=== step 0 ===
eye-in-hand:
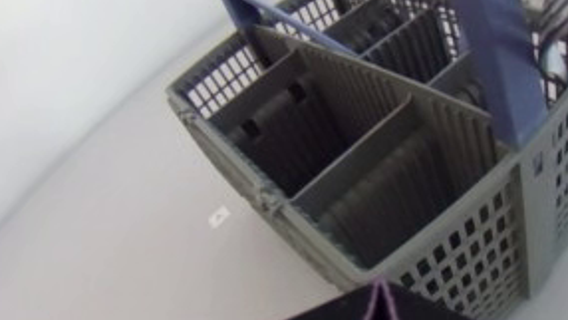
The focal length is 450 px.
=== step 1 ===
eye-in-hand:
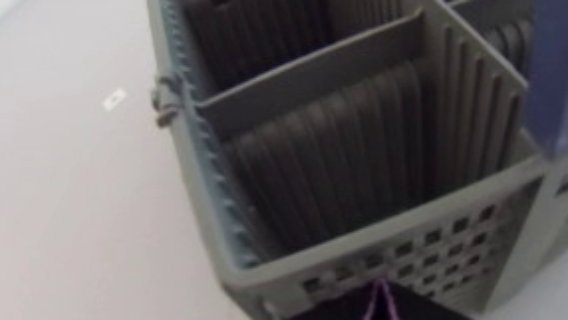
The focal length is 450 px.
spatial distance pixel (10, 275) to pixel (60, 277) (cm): 5
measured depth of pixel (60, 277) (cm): 24
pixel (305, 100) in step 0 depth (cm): 27
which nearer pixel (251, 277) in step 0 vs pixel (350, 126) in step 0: pixel (350, 126) in step 0
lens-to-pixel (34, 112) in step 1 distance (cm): 35
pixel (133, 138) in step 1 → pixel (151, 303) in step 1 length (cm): 12
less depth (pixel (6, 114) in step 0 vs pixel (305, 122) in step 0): pixel (305, 122) in step 0
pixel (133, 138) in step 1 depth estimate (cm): 29
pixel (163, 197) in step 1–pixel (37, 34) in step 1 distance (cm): 33
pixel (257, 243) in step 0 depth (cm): 33
